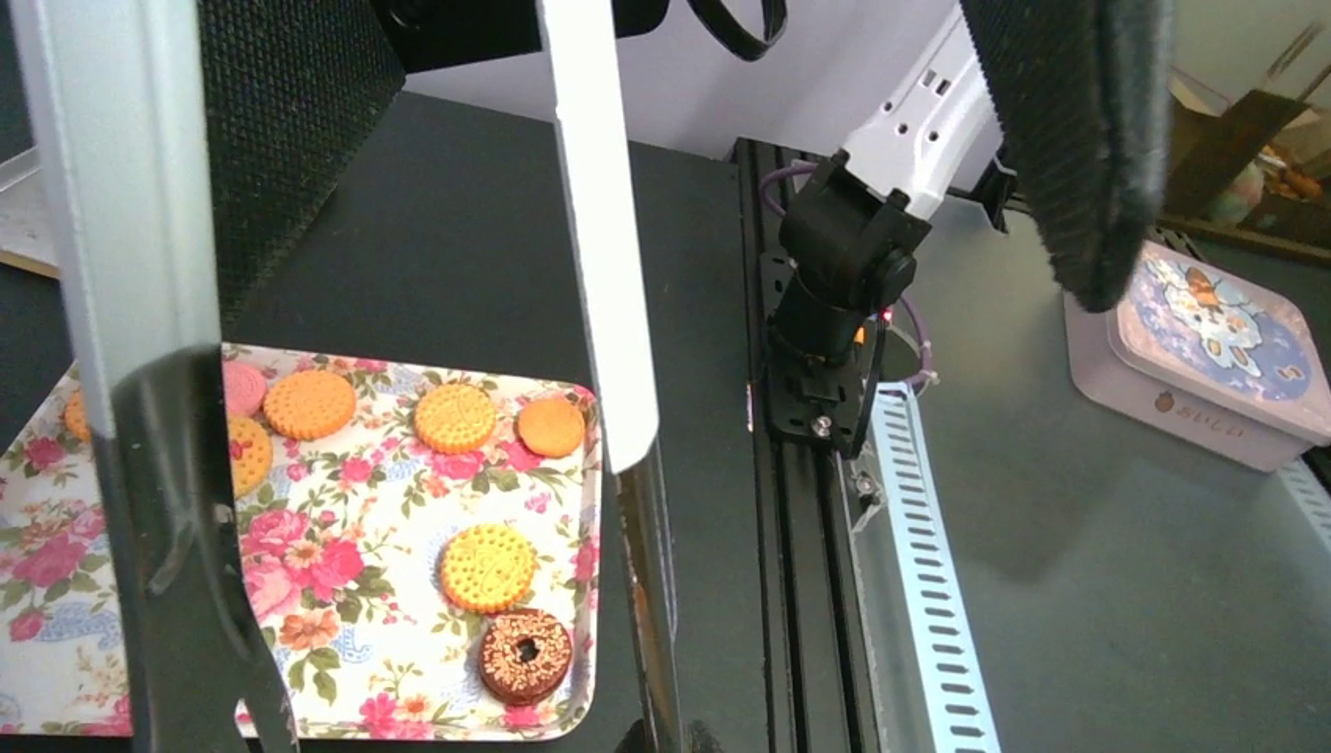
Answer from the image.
Operator: If a pan meant to centre the orange cookie near (311,399) went the wrong way, which edge of the view would the orange cookie near (311,399) drift toward, right or left?
Robot: left
Operator: Taking image rows numbered from the top, is the row of the round golden cookie near (487,568) minus the row of the orange cookie near (311,399) positive or negative?
Robot: positive
